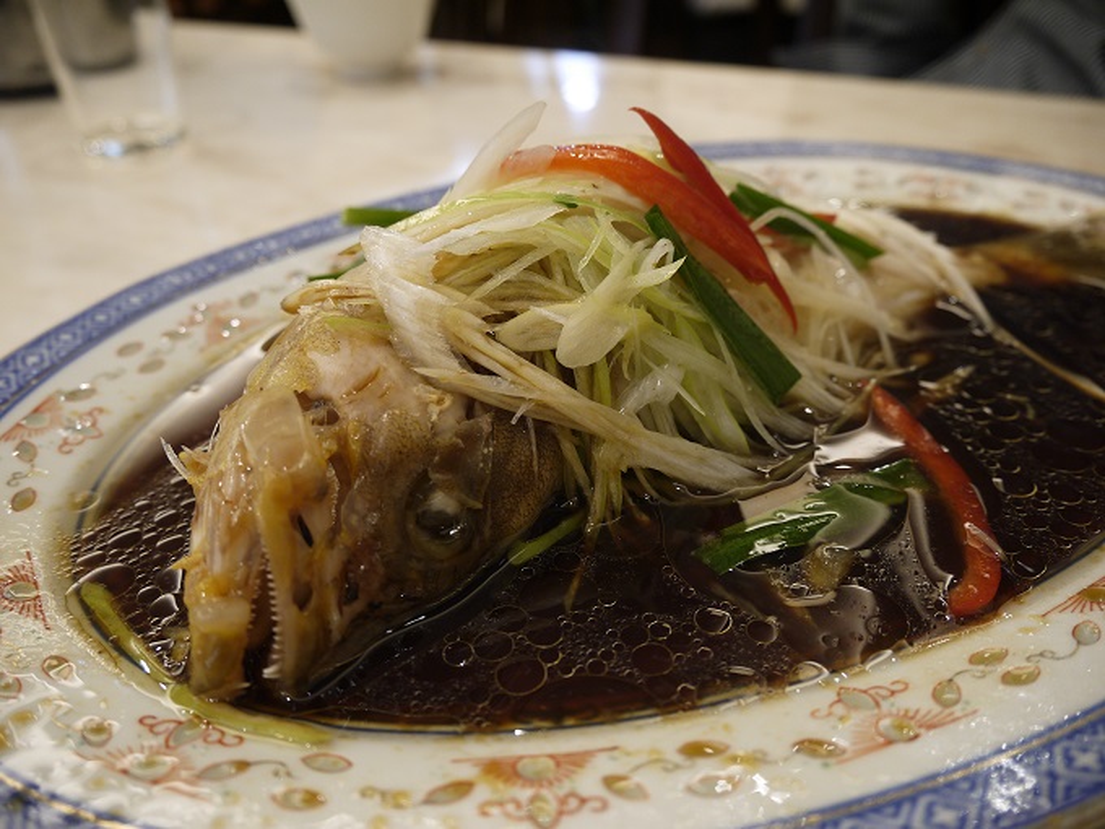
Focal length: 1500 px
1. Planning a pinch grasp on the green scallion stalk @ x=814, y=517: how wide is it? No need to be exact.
1 centimetre.
